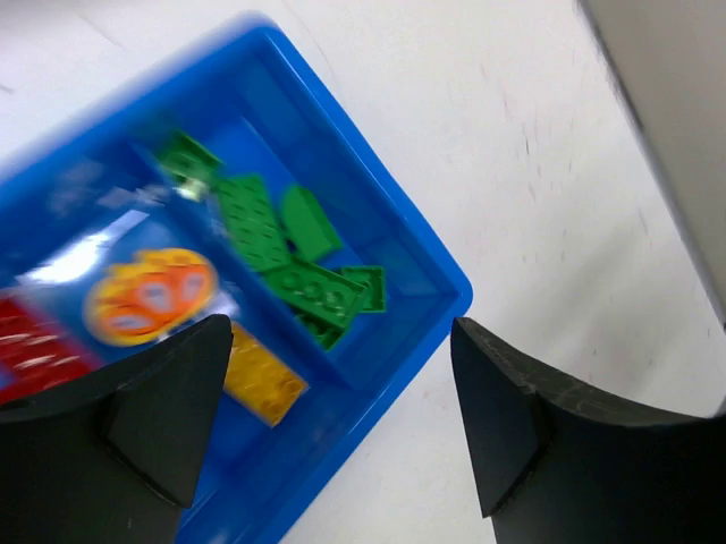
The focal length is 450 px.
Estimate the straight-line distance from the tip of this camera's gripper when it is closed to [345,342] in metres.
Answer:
0.165

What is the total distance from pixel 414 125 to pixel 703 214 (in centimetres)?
47.6

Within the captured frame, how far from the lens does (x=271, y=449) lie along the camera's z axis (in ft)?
0.865

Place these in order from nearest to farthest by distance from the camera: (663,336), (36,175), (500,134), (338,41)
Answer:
(36,175) < (338,41) < (500,134) < (663,336)

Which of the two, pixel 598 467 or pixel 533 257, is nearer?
pixel 598 467

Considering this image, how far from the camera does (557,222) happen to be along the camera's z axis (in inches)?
17.01

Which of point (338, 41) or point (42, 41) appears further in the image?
point (338, 41)

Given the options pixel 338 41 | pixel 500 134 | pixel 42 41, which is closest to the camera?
pixel 42 41

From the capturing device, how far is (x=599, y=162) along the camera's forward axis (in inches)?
18.41

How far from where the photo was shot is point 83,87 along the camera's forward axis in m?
0.259

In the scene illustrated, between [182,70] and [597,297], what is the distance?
1.397 ft

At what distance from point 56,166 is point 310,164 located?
14.1 cm

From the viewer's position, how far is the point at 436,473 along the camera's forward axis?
0.350m

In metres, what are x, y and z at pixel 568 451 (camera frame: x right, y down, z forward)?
(0.033, 0.027, 0.067)

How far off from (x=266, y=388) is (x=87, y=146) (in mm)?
159

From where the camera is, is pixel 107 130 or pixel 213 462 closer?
pixel 107 130

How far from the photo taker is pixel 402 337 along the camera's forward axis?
0.892ft

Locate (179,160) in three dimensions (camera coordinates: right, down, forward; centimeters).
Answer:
(-10.2, -6.8, 25.9)

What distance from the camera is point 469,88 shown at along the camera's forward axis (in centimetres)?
39.3

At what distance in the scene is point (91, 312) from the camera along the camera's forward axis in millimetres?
222

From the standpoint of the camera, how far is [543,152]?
1.413 feet

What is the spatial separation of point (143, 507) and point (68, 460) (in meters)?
0.031

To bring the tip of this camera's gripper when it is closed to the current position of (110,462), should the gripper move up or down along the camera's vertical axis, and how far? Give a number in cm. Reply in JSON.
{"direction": "down", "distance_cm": 1.7}

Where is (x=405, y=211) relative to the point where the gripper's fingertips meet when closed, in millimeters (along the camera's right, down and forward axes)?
(35, -54, 105)

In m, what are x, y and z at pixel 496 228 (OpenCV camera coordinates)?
(0.126, -0.043, 0.395)

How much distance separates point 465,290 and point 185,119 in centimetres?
18.8

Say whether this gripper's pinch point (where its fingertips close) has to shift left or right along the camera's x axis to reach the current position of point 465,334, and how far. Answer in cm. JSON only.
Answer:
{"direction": "right", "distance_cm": 3.8}
